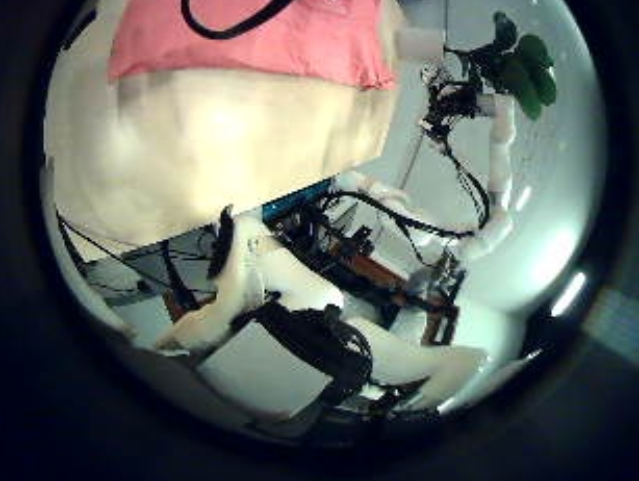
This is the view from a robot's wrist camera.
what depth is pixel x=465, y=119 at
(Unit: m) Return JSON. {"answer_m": 0.597}
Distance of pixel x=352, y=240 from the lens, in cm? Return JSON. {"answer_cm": 45.6}
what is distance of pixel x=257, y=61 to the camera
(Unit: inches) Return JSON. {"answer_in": 4.5}
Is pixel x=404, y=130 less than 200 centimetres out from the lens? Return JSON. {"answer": true}
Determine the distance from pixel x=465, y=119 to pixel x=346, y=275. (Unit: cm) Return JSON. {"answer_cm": 128.7}
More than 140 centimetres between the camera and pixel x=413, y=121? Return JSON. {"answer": false}
